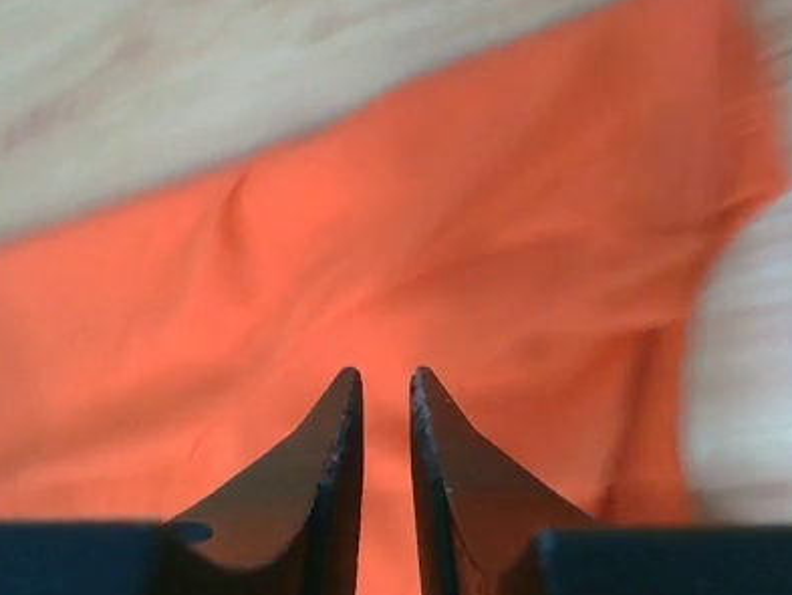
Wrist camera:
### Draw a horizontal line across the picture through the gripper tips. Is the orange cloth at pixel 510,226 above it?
Yes.

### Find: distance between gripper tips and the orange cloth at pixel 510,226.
~10.3 cm.

